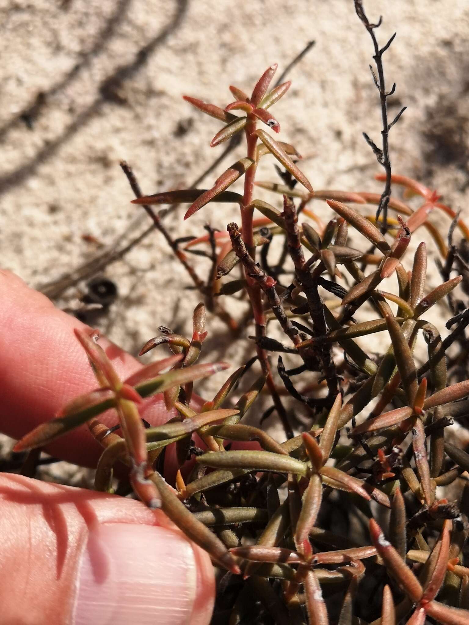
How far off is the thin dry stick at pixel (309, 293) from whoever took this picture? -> 4.2 inches.
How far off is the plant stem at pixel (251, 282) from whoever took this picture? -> 4.8 inches.
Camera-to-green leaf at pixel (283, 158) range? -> 4.3 inches.
